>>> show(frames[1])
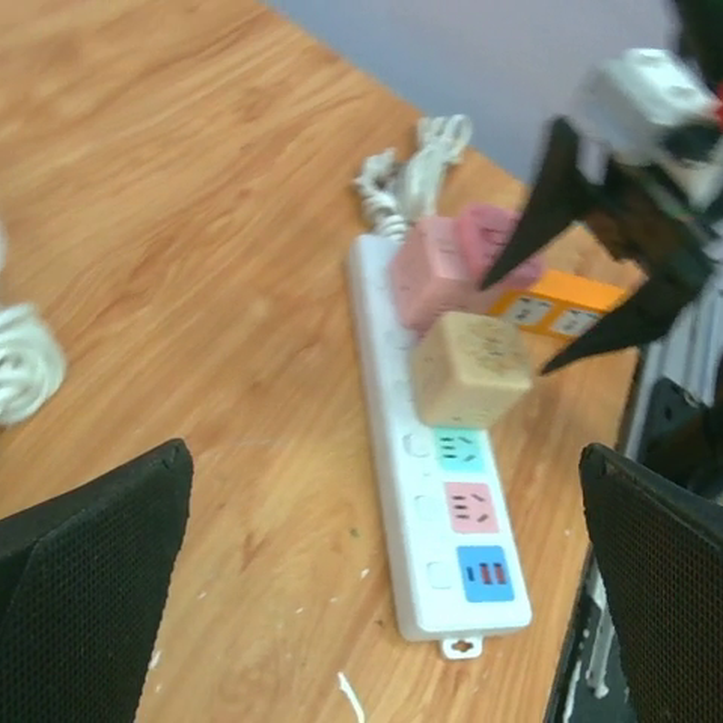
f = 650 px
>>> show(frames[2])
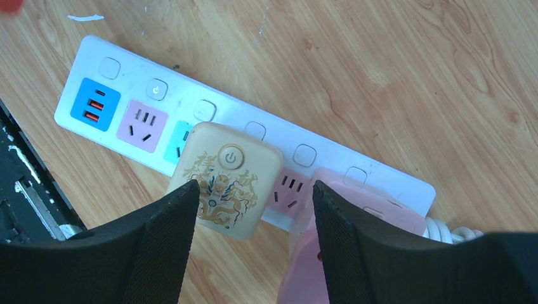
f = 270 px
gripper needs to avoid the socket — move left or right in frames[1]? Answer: left
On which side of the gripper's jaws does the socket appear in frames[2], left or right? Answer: left
